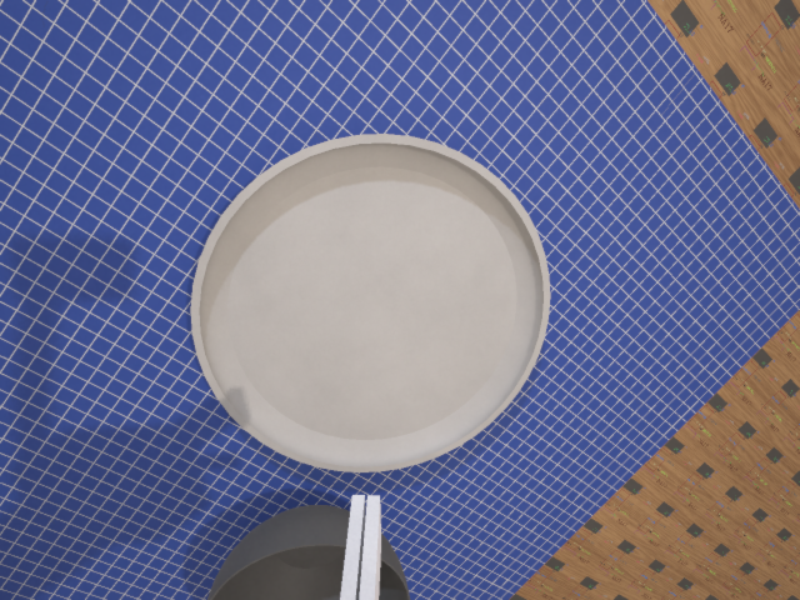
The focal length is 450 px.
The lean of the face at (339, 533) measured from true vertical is 4 degrees.
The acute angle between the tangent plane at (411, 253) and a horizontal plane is 0 degrees.
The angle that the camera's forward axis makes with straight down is 22 degrees.
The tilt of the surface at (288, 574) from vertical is 53 degrees.
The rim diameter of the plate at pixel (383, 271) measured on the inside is 19.6 cm.
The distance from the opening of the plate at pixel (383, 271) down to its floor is 1.1 cm.
